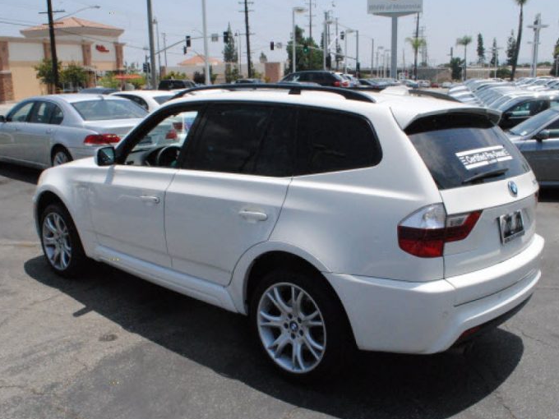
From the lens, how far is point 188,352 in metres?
4.14

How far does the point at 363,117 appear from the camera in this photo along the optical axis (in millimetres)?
3435

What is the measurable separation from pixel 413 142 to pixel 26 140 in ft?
30.7

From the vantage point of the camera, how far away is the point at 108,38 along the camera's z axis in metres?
72.8

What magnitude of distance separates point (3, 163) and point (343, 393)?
38.3 feet

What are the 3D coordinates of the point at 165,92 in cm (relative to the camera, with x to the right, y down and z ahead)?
(-277, -284, 1419)

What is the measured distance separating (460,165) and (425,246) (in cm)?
61

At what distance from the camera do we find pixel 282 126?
3788 mm

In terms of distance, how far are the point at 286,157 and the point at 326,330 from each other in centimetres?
111

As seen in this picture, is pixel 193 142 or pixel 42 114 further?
pixel 42 114

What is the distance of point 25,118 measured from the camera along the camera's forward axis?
1109cm

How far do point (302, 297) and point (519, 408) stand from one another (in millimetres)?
1411

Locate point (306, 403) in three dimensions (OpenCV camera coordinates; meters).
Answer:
(0.16, 1.16, 3.47)

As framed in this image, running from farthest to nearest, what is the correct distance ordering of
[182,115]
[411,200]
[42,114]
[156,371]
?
[42,114] → [182,115] → [156,371] → [411,200]

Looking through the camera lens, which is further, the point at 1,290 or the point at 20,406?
the point at 1,290

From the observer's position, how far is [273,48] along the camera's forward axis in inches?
2336

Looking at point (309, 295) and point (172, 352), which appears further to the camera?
point (172, 352)

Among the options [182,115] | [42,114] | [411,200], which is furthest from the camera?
[42,114]

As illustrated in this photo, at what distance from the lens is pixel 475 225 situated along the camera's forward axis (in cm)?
327

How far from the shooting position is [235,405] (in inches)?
136

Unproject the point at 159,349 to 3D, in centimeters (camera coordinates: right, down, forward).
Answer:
(-87, 101, 419)

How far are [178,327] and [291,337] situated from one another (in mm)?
1273

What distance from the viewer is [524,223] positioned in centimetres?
372
